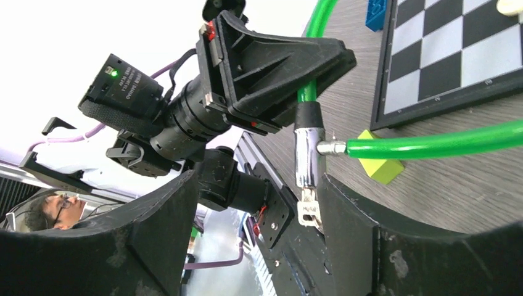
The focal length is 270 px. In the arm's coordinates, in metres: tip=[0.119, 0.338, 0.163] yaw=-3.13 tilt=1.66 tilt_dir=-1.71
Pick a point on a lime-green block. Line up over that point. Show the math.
Lime-green block: at (383, 169)
Spot straight below the gripper: (433, 247)
Error right in the picture ≈ 0.002 m
Error up in the picture ≈ 0.070 m
Picture right, in the arm's axes = (cos(yaw), sin(yaw)) = (cos(-3.13), sin(-3.13)) = (-1.000, -0.012)
Picture up, in the arm's axes = (-sin(yaw), cos(yaw)) = (0.012, -1.000)
Move = error right × picture right + error up × picture up = 0.002 × (-1.000, -0.012) + 0.070 × (0.012, -1.000) = (-0.001, -0.070) m
Goal = tip + move = (0.119, 0.338) + (-0.001, -0.070) = (0.118, 0.268) m
Length of the move = √((-0.001)² + (-0.070)²) = 0.070 m
Already lined up (within 0.02 m)? 0.070 ≥ 0.02, so no
